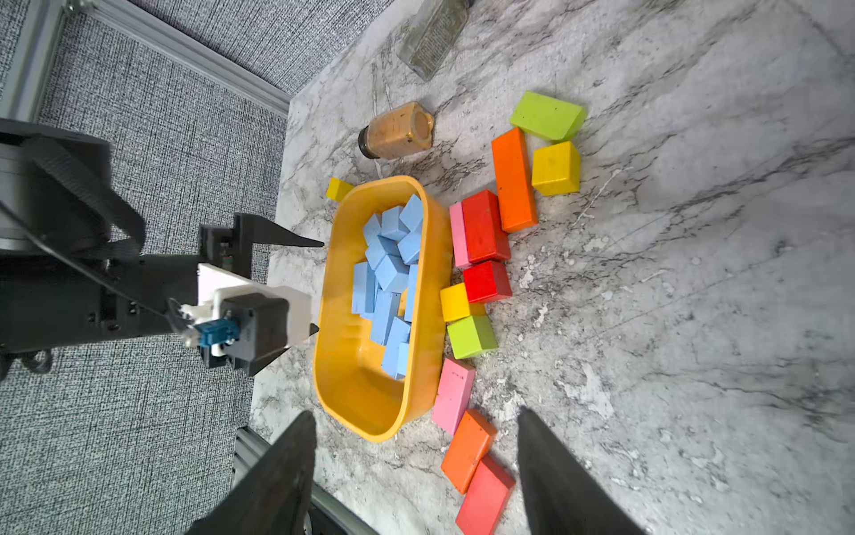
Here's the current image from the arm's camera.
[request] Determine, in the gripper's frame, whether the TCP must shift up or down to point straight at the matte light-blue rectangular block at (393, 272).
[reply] In the gripper's own frame, pointing straight at the matte light-blue rectangular block at (393, 272) requires the gripper to move down.
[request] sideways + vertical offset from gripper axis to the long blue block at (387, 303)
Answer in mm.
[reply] To center the long blue block at (387, 303) on the tool axis, the gripper moves 39 mm to the left and 124 mm down.
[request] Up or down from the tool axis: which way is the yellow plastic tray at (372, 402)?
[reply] In the gripper's frame, the vertical direction toward the yellow plastic tray at (372, 402) is down.
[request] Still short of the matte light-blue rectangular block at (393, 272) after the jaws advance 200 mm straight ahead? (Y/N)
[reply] Y
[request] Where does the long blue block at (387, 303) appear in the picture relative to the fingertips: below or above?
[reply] The long blue block at (387, 303) appears above the fingertips in the picture.
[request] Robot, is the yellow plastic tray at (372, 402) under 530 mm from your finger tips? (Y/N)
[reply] Y
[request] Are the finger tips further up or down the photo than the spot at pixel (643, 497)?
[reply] In the photo, the finger tips appear further up.
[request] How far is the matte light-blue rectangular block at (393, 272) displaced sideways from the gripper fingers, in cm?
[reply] Approximately 3.0 cm to the left.
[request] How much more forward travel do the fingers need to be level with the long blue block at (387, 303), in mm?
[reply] The long blue block at (387, 303) is 247 mm ahead.
